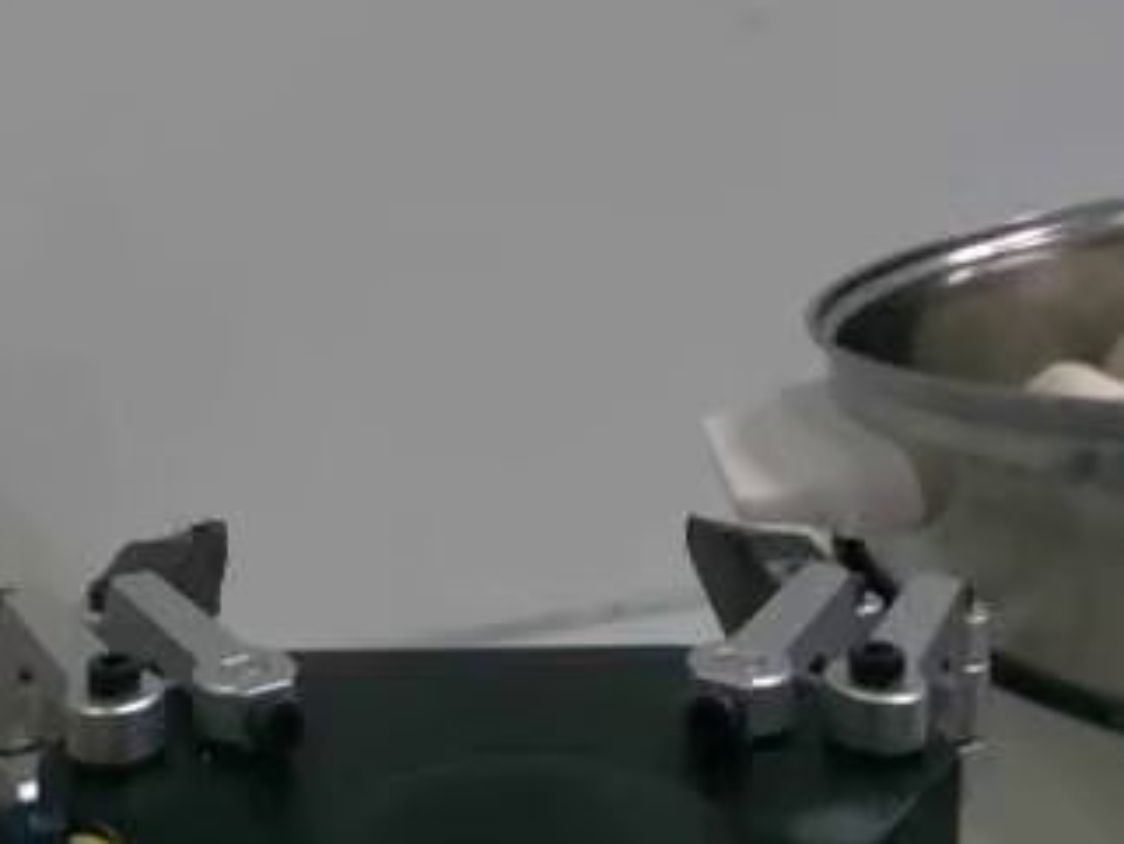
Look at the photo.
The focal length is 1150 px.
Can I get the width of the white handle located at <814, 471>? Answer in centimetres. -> Approx. 4.2 centimetres
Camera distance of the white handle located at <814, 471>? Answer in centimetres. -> Approx. 29.7 centimetres
